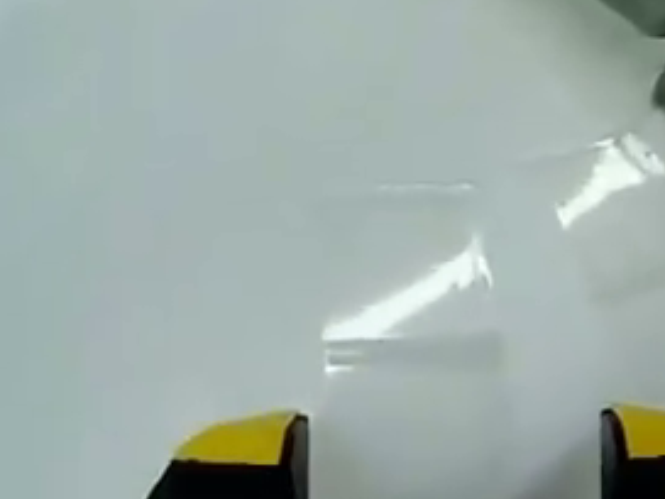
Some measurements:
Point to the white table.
[99, 94]
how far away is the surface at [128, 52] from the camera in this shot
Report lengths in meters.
Estimated at 0.214 metres.
